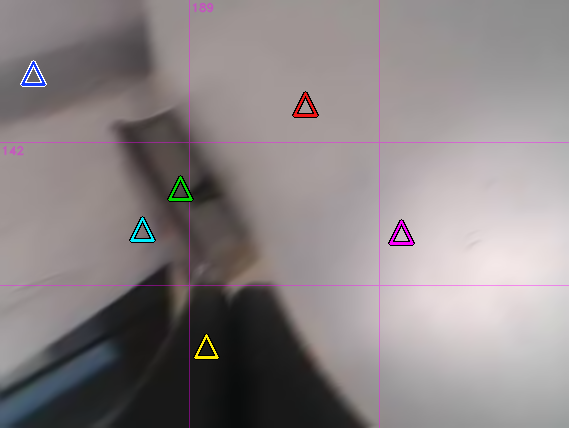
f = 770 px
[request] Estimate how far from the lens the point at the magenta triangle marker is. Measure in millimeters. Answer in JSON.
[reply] {"answer_mm": 494}
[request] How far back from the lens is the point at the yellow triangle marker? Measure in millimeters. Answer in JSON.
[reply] {"answer_mm": 96}
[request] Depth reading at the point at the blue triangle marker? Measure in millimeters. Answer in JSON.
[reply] {"answer_mm": 885}
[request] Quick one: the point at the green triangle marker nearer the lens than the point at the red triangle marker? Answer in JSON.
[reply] {"answer": false}
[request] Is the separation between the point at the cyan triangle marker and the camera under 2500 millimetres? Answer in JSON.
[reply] {"answer": true}
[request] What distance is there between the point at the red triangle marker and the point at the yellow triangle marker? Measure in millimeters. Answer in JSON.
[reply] {"answer_mm": 436}
